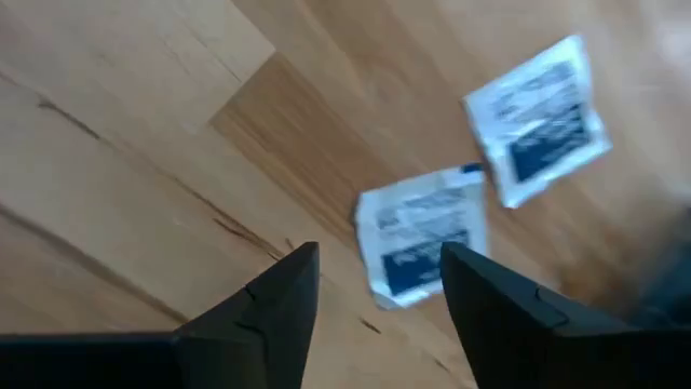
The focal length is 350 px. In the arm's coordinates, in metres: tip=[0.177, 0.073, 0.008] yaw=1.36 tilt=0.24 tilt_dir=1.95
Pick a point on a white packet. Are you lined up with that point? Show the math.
White packet: pixel (538, 129)
Going straight down, the gripper lands at: (361, 223)
Offset right in the image ≈ 0.081 m
Offset up in the image ≈ 0.037 m
Image right, in the arm's axes = (cos(yaw), sin(yaw)) = (cos(1.36), sin(1.36)) = (0.209, 0.978)
Image up, in the arm's axes = (-sin(yaw), cos(yaw)) = (-0.978, 0.209)
Move = offset right × image right + offset up × image up = 0.081 × (0.209, 0.978) + 0.037 × (-0.978, 0.209) = (-0.019, 0.087) m
Target = tip + move = (0.177, 0.073) + (-0.019, 0.087) = (0.158, 0.160) m
Distance to move = √((-0.019)² + 0.087²) = 0.089 m
Lined up (within 0.02 m)? 0.089 ≥ 0.02, so no
